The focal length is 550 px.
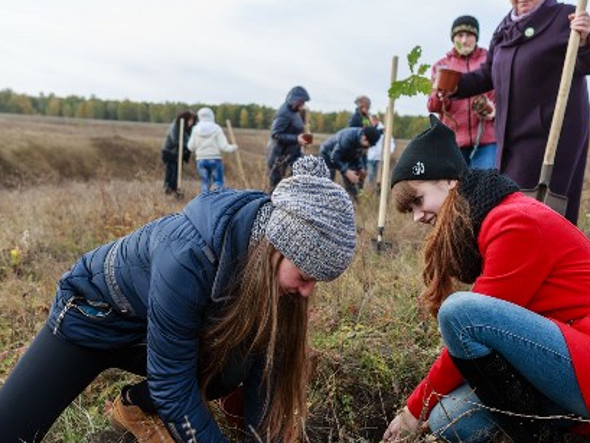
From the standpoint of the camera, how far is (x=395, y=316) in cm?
280

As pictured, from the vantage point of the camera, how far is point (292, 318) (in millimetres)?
1730

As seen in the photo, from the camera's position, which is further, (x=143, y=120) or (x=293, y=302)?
(x=143, y=120)

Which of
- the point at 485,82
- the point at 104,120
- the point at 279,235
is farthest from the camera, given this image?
the point at 104,120

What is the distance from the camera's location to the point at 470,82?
3277 mm

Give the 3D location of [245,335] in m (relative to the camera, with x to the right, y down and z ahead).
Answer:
(-0.15, 0.35, 1.68)

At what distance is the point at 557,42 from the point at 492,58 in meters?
0.40

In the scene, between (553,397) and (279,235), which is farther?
(553,397)

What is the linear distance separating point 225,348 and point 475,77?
2.38 meters

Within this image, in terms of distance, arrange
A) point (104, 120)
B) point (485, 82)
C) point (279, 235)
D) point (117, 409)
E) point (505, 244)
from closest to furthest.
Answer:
point (279, 235) < point (505, 244) < point (117, 409) < point (485, 82) < point (104, 120)

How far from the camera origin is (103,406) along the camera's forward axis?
2354mm

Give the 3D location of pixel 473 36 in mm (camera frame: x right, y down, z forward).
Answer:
(1370, -1416, 4249)

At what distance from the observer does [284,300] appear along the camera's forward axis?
166 centimetres

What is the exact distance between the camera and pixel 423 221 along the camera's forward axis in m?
1.99

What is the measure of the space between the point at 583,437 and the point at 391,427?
659 mm

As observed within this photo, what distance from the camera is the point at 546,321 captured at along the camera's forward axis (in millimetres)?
1672

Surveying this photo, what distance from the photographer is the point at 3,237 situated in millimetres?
5015

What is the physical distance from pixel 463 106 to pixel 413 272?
1355 millimetres

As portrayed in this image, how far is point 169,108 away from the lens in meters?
49.4

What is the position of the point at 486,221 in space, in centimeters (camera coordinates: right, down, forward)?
(61, 0, 177)

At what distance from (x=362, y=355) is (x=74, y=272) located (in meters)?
1.26

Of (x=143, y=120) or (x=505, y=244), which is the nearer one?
(x=505, y=244)

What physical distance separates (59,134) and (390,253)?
2168cm
